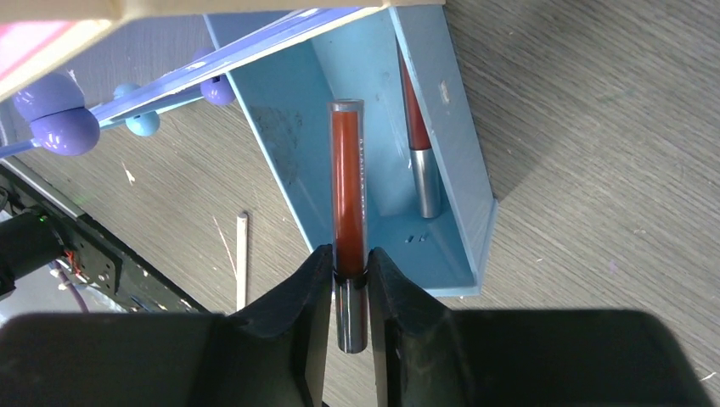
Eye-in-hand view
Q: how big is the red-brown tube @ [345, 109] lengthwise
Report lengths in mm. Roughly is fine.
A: 58
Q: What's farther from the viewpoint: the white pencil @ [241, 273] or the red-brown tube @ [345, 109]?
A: white pencil
